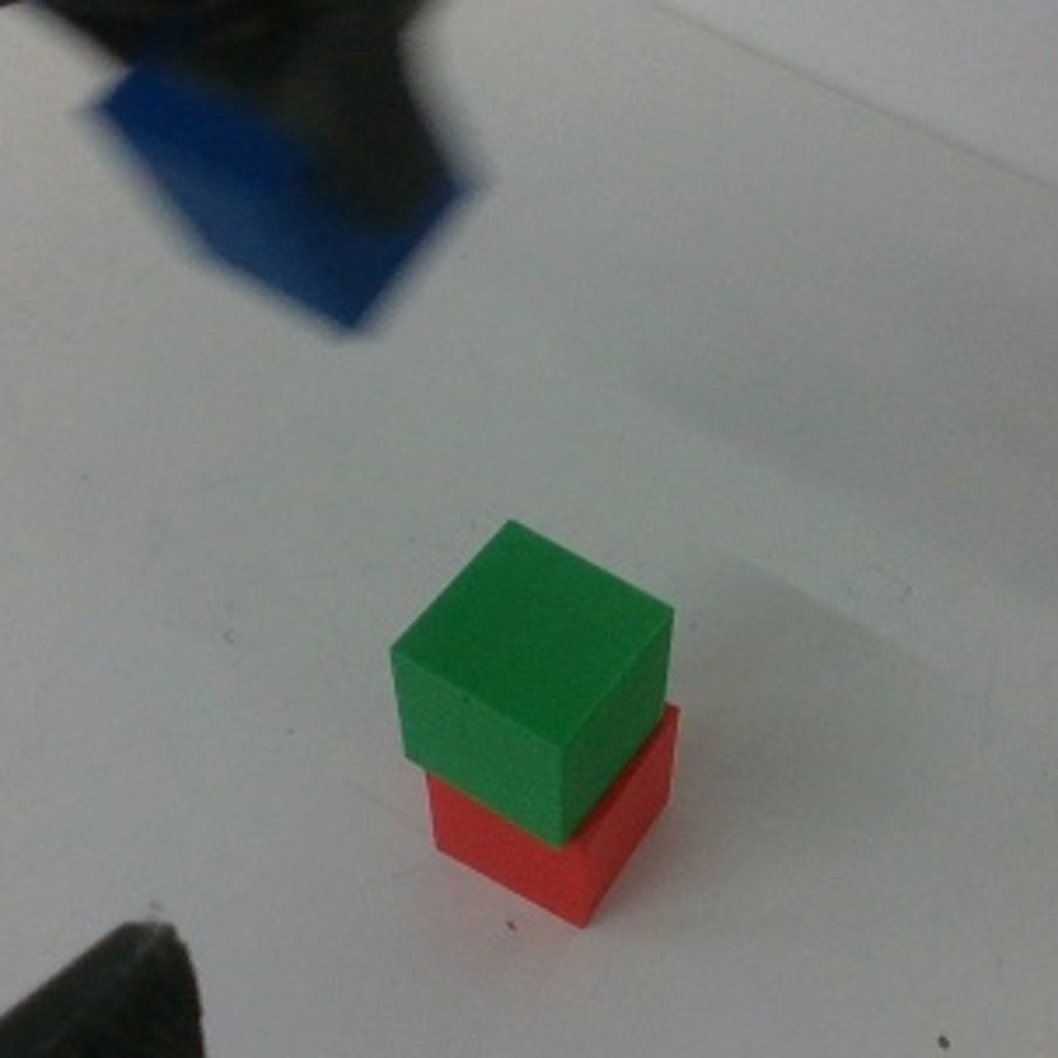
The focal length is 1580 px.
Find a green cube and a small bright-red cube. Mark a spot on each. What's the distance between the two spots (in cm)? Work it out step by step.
Green cube: at (532, 658), depth ≈ 37.4 cm
Small bright-red cube: at (553, 874), depth ≈ 42.9 cm
Difference across the image ≈ 6.0 cm
Depth difference = 42.9 - 37.4 = 5.5 cm
Straight-line distance = sqrt(difference across the image^2 + depth difference^2) = sqrt(6.0^2 + 5.5^2) = 8.1 cm
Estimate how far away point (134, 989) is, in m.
0.102
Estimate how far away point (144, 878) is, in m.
0.451
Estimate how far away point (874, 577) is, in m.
0.521
